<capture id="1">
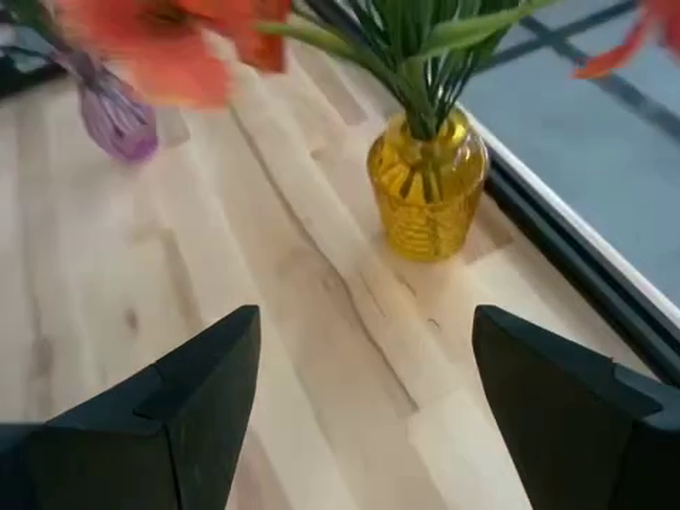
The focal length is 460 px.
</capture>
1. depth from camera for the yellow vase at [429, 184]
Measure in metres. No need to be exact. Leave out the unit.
0.26
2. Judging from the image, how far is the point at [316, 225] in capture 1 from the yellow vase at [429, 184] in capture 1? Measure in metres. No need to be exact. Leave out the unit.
0.12
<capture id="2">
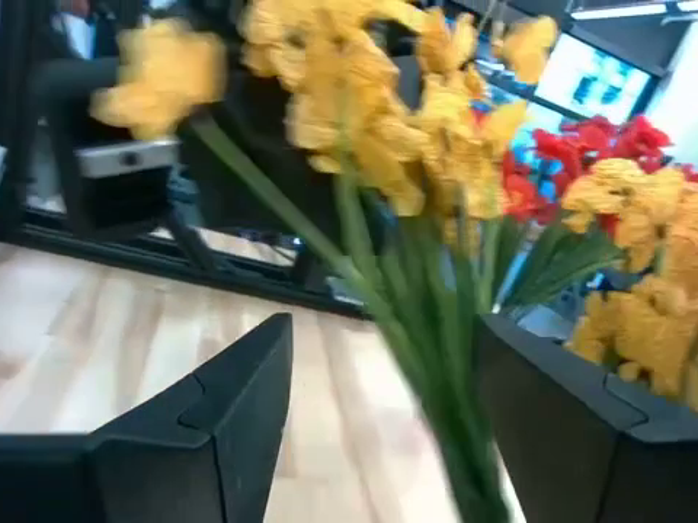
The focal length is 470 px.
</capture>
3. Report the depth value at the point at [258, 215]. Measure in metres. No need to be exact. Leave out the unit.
0.16
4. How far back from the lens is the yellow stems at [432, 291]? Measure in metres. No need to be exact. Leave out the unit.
0.13
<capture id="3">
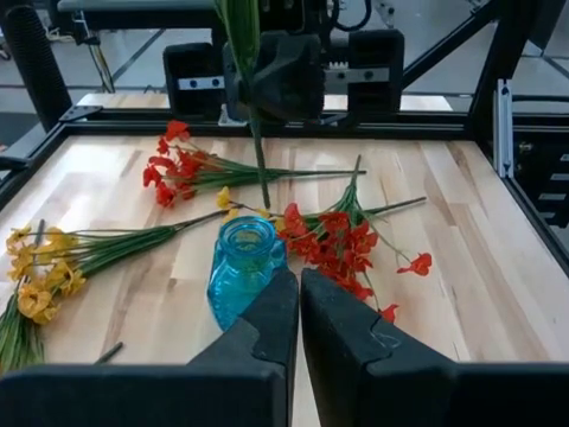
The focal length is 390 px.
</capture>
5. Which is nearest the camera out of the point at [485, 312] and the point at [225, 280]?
point at [225, 280]
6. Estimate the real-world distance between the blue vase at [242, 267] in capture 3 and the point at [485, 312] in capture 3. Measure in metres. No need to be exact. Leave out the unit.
0.27
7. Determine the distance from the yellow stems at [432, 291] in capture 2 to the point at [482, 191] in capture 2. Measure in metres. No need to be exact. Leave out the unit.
0.03
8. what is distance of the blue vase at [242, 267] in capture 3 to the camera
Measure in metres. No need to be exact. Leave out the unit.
0.31
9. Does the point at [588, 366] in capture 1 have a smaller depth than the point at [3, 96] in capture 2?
Yes
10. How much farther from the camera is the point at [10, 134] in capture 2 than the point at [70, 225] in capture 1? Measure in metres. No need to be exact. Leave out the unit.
0.08
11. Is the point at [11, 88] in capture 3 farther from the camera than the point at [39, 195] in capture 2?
Yes
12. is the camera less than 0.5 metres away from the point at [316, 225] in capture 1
Yes
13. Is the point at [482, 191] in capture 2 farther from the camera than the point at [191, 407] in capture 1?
Yes
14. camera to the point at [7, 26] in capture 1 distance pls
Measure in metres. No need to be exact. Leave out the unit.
0.50
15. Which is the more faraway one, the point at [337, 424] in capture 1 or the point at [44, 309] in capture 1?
point at [44, 309] in capture 1
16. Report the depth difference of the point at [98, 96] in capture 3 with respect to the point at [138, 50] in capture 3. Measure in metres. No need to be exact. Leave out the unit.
-2.67
